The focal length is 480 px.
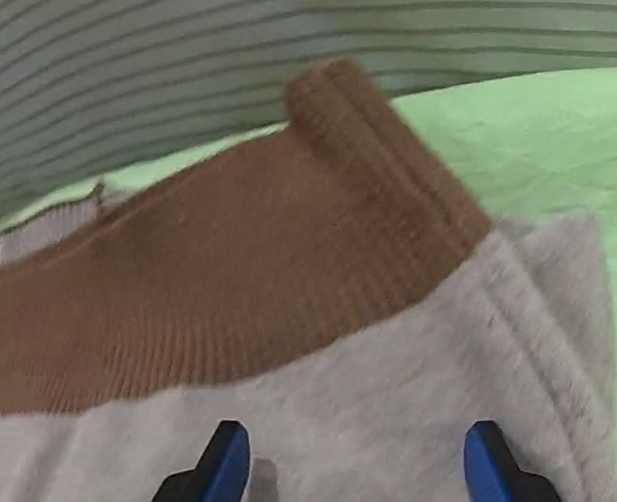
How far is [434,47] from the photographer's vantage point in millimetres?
197

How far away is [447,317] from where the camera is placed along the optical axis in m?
0.14

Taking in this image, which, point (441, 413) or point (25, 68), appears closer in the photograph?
point (441, 413)

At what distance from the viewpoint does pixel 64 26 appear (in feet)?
0.64

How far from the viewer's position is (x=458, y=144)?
0.636 ft

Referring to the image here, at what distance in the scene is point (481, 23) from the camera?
0.18 meters

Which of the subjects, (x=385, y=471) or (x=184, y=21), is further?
(x=184, y=21)

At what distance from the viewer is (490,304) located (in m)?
0.14

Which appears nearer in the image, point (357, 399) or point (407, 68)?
point (357, 399)

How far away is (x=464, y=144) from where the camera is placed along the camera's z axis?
193 mm

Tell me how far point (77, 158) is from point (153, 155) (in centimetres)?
5.0

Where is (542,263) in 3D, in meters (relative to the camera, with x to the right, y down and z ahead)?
(0.076, 0.003, 0.143)

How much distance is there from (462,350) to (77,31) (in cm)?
21.9

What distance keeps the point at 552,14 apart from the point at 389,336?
0.16m

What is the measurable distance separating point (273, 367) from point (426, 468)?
2.43 inches

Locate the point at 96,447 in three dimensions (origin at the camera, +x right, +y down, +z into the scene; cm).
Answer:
(-8.5, 7.4, 16.5)

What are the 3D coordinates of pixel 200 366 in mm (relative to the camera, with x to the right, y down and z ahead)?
(-40, 41, 169)

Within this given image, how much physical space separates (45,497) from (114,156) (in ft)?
0.58

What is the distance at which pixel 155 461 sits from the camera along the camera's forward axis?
0.498 feet

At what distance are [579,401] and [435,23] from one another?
162mm

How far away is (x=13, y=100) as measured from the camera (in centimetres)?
22.4
